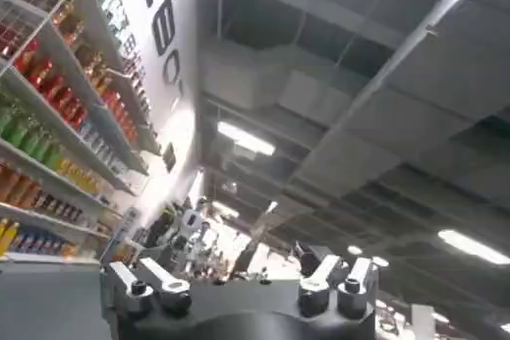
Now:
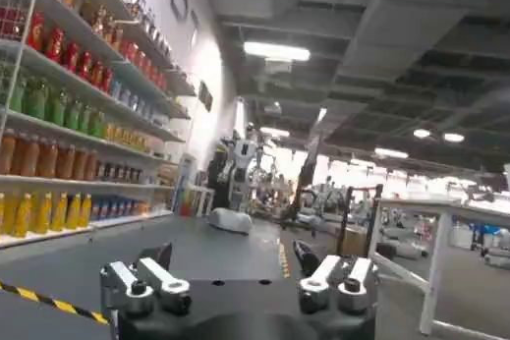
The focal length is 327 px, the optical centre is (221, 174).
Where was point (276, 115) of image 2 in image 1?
[231, 195]
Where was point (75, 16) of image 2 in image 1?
[70, 54]
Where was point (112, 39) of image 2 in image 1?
[98, 84]
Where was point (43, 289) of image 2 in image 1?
out of view
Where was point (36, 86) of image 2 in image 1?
[6, 104]
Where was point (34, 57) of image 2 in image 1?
[15, 77]
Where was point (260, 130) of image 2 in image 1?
[212, 204]
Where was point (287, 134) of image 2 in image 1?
[236, 214]
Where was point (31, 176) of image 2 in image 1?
out of view
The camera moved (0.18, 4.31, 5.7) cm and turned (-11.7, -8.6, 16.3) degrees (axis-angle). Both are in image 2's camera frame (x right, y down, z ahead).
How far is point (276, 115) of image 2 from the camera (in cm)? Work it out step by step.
In image 1: (231, 195)
Lens distortion: small
With the camera's turn undone = (231, 195) rotated by (11.7, 8.6, -16.3) degrees = (277, 118)
Disparity in y = 118 - 115 = 3 px, too small to triangulate
Depth ≈ 656.9 cm
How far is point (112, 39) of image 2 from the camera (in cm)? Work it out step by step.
In image 1: (98, 84)
Lens distortion: small
With the camera's turn undone = (98, 84) rotated by (11.7, 8.6, -16.3) degrees = (115, 48)
Disparity in y = 48 - 39 = 9 px, too small to triangulate
Depth ≈ 231.7 cm
